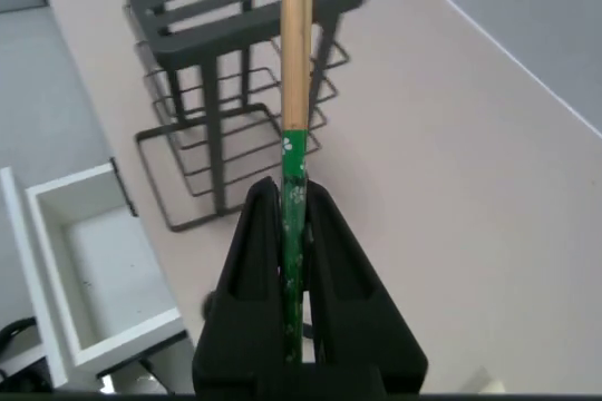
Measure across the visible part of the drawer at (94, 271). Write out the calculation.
True size ≈ 33.8 cm
Edge pixels: (67, 176), (120, 361)
Size in the image = sqrt((120 - 67)^2 + (361 - 176)^2) = 192 px
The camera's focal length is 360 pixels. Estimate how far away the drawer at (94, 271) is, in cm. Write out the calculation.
Depth = focal length * true size / size in the image = 360 * 33.8 / 192 = 63.4 cm
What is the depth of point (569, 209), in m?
0.392
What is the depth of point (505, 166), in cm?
40.7
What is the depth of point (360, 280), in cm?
9.3
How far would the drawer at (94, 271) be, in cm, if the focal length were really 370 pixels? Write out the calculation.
Depth = focal length * true size / size in the image = 370 * 33.8 / 192 = 65.1 cm
